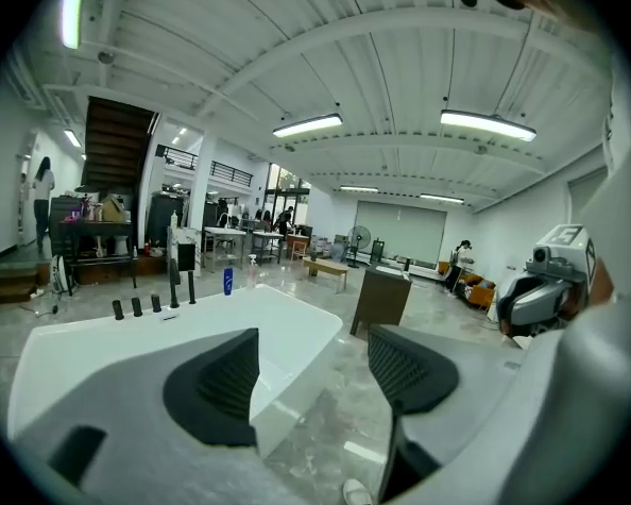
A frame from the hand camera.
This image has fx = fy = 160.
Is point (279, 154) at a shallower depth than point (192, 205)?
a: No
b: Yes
a

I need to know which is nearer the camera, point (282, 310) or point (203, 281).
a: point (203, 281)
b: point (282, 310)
b

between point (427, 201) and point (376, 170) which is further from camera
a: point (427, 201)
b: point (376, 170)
a

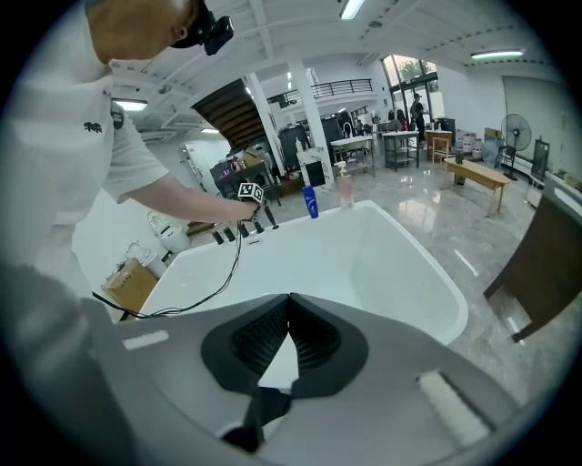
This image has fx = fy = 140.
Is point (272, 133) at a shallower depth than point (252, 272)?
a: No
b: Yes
a

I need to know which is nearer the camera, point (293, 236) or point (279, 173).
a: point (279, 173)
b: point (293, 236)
b

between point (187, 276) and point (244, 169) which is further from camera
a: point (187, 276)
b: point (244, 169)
b

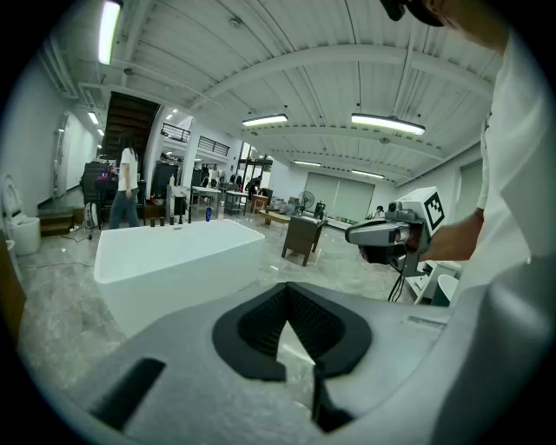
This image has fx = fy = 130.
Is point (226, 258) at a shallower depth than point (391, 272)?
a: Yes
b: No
a

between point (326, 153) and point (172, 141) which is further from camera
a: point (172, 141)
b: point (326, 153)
a

